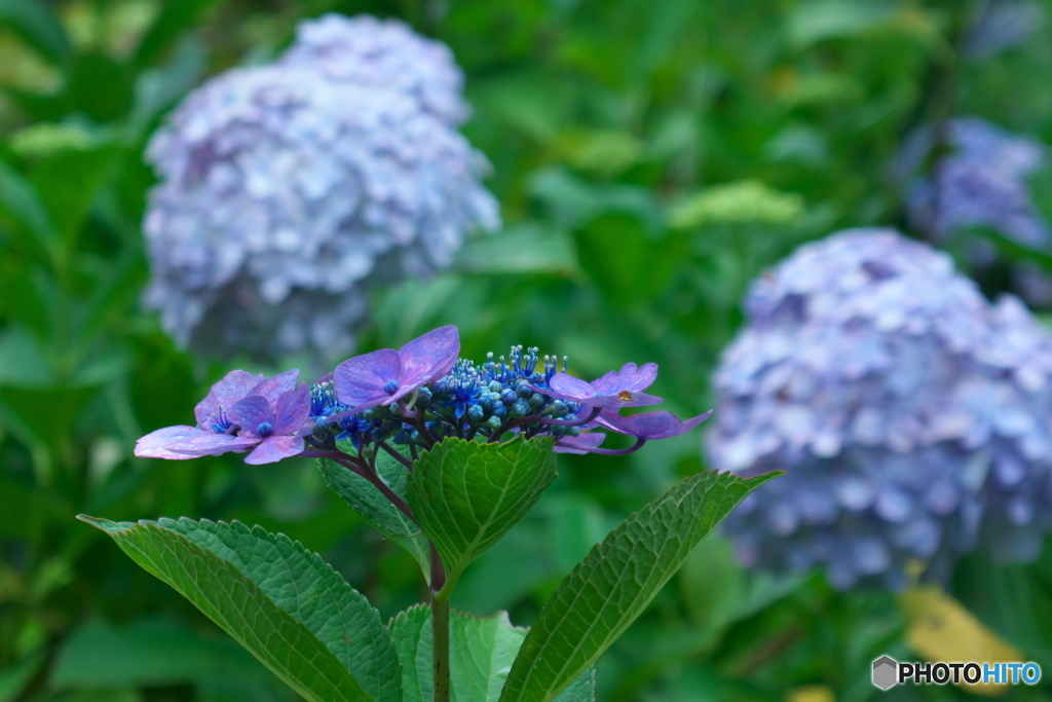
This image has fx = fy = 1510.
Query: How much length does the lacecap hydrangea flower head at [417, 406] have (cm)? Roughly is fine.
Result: 13 cm
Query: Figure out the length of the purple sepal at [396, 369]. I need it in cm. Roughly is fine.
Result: 3 cm
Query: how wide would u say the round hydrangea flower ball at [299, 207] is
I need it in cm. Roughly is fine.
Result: 15 cm
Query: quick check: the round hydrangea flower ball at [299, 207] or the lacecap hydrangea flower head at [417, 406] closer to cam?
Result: the lacecap hydrangea flower head
